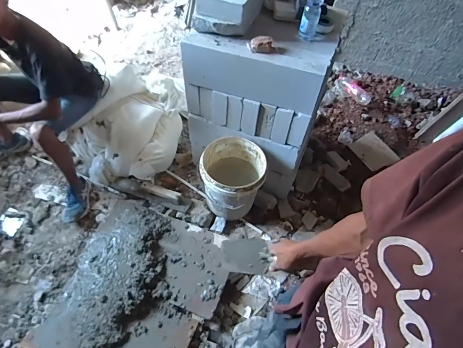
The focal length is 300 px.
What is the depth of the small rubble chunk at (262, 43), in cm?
118.4
